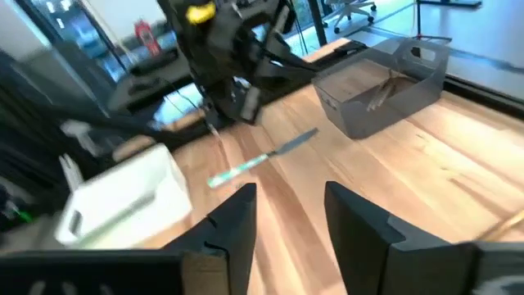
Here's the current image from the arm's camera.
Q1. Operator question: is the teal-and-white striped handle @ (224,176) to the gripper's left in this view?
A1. yep

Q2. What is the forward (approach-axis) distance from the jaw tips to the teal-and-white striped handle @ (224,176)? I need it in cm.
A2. roughly 35.8 centimetres

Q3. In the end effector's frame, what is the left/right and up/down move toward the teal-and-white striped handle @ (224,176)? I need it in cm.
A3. 9.2 centimetres to the left, 17.3 centimetres down

